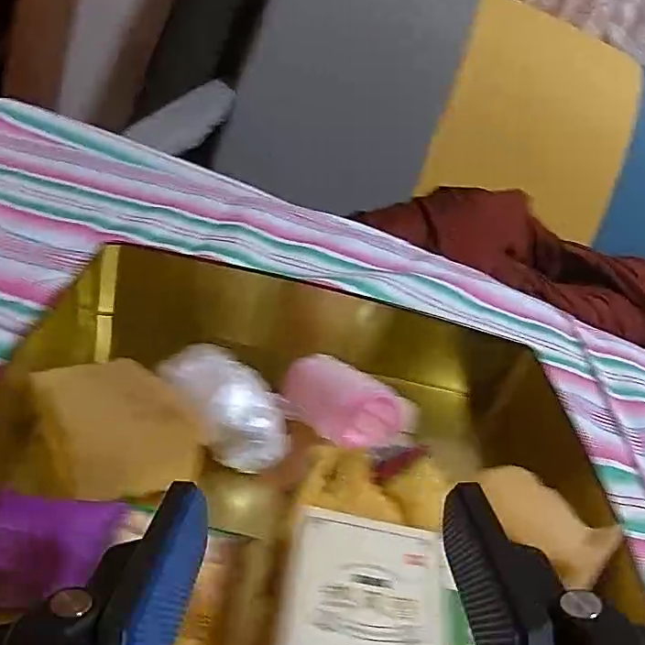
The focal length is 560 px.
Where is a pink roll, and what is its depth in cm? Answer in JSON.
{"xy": [348, 409], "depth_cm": 25.5}
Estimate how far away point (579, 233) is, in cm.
103.1
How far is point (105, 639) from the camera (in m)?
0.07
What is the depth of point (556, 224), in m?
1.02
